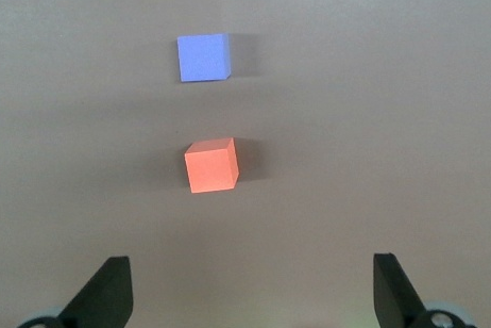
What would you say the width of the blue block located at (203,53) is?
6.8cm.

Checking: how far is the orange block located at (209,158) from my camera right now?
57.4cm.

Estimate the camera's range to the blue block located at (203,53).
54.7cm.

